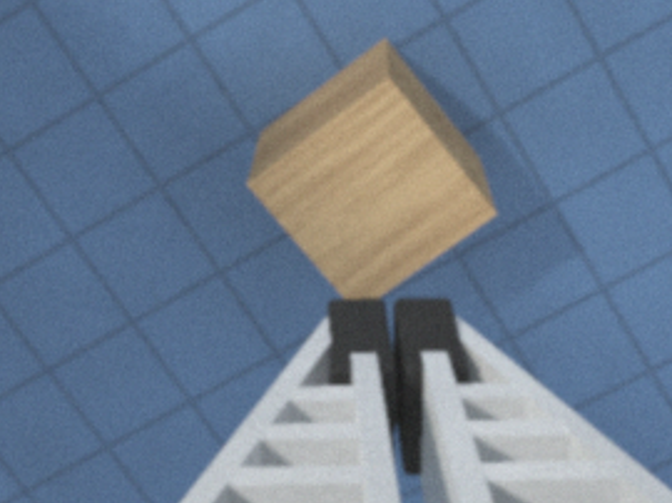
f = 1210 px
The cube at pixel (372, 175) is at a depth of 0.316 metres.
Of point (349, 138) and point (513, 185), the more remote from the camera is point (513, 185).
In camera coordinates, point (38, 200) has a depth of 0.370 metres.
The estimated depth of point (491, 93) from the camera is 0.355 metres.
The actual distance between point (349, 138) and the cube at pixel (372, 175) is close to 0.012 metres.
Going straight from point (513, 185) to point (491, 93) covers 0.030 metres.
